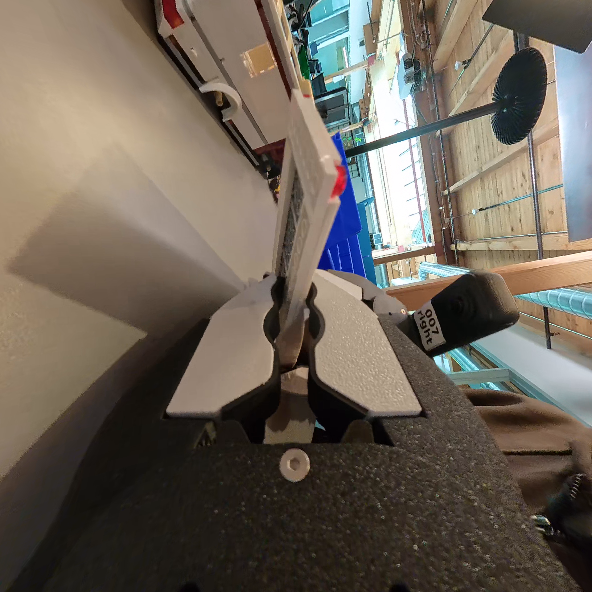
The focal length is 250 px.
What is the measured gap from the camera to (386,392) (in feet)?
0.223

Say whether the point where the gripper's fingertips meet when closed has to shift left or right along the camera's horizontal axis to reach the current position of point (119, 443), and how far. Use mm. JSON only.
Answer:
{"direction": "left", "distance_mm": 40}

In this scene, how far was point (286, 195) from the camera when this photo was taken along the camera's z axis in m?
0.109

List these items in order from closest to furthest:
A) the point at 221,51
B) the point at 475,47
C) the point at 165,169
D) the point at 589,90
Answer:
the point at 165,169 < the point at 221,51 < the point at 589,90 < the point at 475,47

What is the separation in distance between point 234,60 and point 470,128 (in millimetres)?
5941

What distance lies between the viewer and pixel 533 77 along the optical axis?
116.6 cm

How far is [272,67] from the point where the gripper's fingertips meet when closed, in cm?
14.6

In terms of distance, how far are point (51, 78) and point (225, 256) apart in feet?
0.345

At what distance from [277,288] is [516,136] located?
1.893 meters

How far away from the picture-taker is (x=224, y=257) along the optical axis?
6.69 inches

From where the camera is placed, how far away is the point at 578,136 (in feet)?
5.444

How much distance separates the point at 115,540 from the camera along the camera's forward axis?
40 mm

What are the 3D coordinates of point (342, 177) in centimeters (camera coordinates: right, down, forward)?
(1.3, -3.3, 6.9)

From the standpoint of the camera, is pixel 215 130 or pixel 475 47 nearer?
pixel 215 130

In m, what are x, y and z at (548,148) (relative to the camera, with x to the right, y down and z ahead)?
(3.029, -1.776, 2.984)

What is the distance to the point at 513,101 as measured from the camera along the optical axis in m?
1.286

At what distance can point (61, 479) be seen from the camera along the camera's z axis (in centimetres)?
6.5

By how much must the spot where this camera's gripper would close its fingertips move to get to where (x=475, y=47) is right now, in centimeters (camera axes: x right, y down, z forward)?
(290.5, -400.1, 387.2)

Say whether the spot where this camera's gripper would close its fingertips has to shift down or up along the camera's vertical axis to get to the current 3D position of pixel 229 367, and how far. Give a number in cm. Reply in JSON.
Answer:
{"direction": "down", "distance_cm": 3.2}

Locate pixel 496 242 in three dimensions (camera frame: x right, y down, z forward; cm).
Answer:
(312.8, -83.4, 387.3)

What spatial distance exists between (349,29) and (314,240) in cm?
730.1

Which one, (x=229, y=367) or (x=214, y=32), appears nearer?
(x=229, y=367)

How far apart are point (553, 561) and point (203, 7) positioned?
0.764 ft

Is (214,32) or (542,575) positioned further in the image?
(214,32)

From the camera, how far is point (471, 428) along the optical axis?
0.196ft

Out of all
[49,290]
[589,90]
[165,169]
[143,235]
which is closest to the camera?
[49,290]

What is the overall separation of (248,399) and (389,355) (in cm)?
4.5
